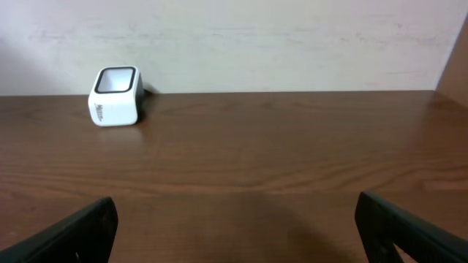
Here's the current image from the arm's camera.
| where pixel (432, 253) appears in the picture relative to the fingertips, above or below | Below |
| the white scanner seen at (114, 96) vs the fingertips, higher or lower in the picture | Higher |
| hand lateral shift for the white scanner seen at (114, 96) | Left by 22 centimeters |
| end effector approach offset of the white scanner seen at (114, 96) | 36 centimeters |
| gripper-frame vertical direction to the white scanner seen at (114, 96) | Down |
